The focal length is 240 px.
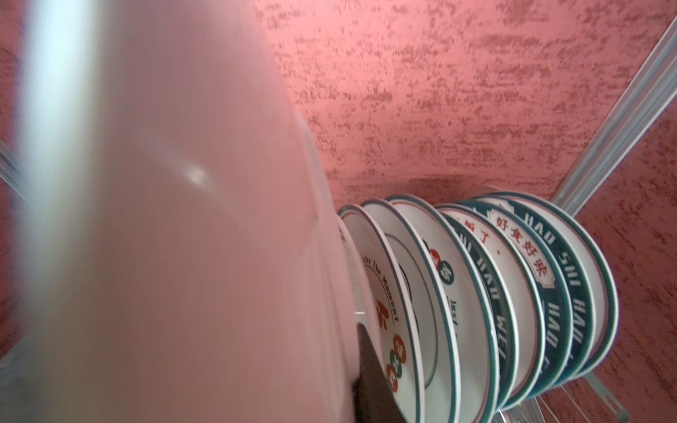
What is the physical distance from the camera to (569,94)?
0.347 meters

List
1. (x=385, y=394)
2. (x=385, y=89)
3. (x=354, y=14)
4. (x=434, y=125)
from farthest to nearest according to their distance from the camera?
(x=434, y=125) > (x=385, y=89) > (x=354, y=14) > (x=385, y=394)

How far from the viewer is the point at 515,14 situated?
0.296 m

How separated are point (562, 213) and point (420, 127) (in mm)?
237

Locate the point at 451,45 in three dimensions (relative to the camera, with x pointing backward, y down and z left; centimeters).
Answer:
(-32.2, -20.5, -16.0)

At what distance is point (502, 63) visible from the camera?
12.98 inches

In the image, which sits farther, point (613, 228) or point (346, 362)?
point (613, 228)

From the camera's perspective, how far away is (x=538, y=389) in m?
0.182

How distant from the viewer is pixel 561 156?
0.406 m

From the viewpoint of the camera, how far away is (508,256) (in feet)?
0.641

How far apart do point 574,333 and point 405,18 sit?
0.356 meters

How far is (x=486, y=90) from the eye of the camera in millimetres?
353

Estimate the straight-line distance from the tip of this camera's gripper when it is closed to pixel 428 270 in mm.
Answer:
83

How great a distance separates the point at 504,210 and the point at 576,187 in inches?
12.75

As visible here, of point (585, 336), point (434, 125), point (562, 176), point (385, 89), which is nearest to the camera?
point (585, 336)

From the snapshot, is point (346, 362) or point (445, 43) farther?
point (445, 43)

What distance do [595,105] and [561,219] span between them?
0.933 feet

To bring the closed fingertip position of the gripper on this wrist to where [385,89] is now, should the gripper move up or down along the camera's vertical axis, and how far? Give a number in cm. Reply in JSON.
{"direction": "up", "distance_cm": 22.0}

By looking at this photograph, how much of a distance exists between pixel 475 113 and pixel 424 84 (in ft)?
0.319

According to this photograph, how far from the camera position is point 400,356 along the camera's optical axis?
18.1cm

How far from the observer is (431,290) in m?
0.151

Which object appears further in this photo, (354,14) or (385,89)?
(385,89)

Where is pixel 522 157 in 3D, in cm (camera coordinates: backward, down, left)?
(-41.4, -8.1, -33.0)

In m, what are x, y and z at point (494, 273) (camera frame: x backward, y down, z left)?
(-0.176, 0.046, -0.120)

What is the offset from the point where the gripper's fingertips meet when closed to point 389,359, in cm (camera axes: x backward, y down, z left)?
(-10.2, 6.7, -4.5)

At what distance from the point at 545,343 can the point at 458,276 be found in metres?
0.087

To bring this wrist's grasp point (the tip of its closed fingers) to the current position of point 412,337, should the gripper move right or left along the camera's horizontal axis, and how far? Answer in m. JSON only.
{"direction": "right", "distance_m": 0.044}
